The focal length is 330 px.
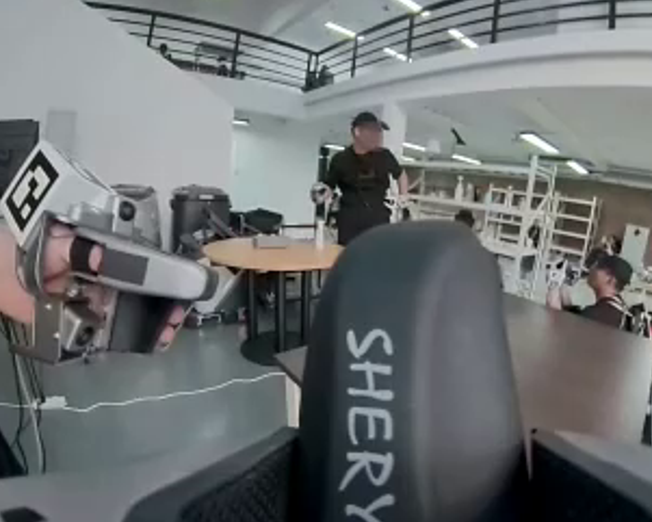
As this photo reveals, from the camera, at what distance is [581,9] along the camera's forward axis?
2028mm

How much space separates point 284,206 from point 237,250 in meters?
5.537

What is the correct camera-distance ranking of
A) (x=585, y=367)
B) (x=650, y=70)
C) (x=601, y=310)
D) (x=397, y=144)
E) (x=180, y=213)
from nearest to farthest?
1. (x=585, y=367)
2. (x=601, y=310)
3. (x=650, y=70)
4. (x=180, y=213)
5. (x=397, y=144)

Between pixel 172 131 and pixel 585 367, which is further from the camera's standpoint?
pixel 172 131

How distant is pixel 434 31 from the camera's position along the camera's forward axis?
3.557 meters

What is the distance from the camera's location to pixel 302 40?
25.251 ft

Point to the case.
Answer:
(410, 468)

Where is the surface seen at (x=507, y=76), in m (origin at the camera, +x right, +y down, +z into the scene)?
(1.649, -1.828, 2.602)

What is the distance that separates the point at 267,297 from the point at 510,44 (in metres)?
3.333

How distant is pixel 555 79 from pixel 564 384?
2.818m

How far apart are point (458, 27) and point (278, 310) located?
3.760m

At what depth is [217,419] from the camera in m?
1.671

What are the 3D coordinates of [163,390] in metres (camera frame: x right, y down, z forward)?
(-1.001, 0.753, 1.881)

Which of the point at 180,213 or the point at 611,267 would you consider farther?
the point at 180,213

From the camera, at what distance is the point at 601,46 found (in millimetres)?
1761

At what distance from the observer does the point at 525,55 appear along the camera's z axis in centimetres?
234.5

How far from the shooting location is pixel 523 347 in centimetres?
88.6

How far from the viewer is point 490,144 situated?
217.11 inches
